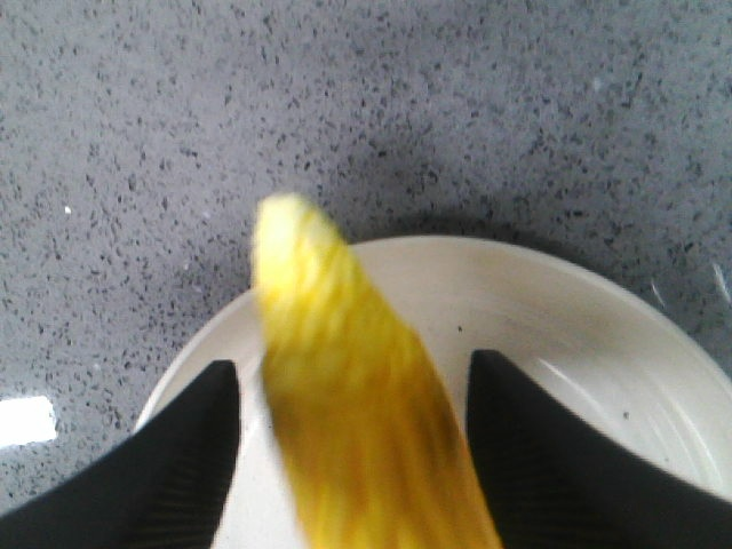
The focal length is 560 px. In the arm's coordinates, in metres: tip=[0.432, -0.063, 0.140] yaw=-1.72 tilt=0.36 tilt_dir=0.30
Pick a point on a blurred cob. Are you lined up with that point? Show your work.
Blurred cob: pixel (356, 400)
Going straight down, the gripper lands at: (354, 389)
Offset right in the picture: about 0.003 m
Offset up in the picture: about 0.002 m
Picture right, in the arm's axes = (cos(yaw), sin(yaw)) = (cos(-1.72), sin(-1.72)) = (-0.149, -0.989)
Picture up, in the arm's axes = (-sin(yaw), cos(yaw)) = (0.989, -0.149)
Move = offset right * picture right + offset up * picture up = 0.003 * (-0.149, -0.989) + 0.002 * (0.989, -0.149) = (0.002, -0.003) m
Target = tip + move = (0.432, -0.063) + (0.002, -0.003) = (0.434, -0.066) m
Length of the move = sqrt(0.002^2 + (-0.003)^2) = 0.004 m
Lined up (within 0.02 m)? 0.004 < 0.02, so yes
